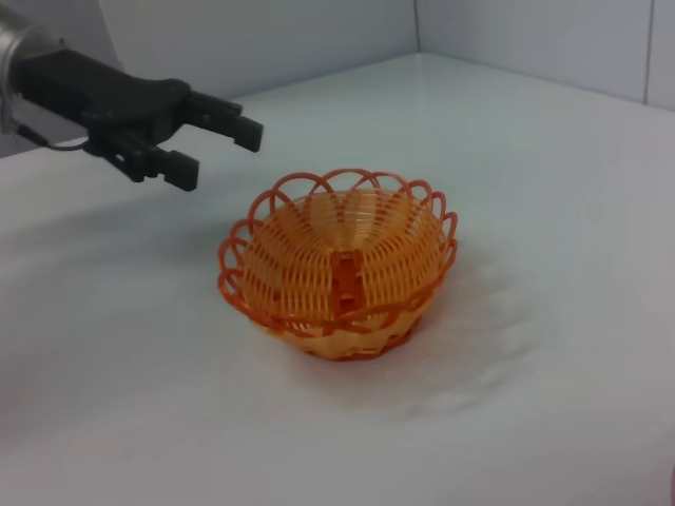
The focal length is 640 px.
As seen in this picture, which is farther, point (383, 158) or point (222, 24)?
point (222, 24)

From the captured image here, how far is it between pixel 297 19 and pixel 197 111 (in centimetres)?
44.8

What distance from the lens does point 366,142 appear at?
59.7 cm

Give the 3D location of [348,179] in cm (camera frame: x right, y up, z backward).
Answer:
(0.3, 6.2, -52.4)

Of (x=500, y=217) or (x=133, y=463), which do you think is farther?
(x=500, y=217)

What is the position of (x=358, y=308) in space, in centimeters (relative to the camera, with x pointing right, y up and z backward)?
(0.7, -2.9, -34.8)

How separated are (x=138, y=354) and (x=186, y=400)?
0.056 meters

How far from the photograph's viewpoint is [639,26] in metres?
0.556

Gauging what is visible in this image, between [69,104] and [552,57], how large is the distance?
483 millimetres

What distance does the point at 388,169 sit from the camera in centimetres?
53.3

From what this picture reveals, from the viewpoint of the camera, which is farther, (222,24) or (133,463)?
(222,24)

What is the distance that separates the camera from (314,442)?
27.1 cm

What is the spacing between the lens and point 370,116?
668 millimetres

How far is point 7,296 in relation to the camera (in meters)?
0.430

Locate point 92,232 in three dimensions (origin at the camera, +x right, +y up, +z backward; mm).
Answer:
(-199, 17, -507)

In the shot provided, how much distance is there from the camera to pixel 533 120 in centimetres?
58.1

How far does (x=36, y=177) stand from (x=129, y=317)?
0.342 meters

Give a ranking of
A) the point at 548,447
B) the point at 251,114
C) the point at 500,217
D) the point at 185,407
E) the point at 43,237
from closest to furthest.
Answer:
the point at 548,447
the point at 185,407
the point at 500,217
the point at 43,237
the point at 251,114

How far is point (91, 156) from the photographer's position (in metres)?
0.686

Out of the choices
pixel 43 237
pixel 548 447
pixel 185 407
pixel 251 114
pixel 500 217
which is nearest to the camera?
pixel 548 447

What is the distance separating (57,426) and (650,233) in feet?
1.111

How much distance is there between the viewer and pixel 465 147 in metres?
0.550

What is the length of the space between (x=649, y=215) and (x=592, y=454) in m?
0.208
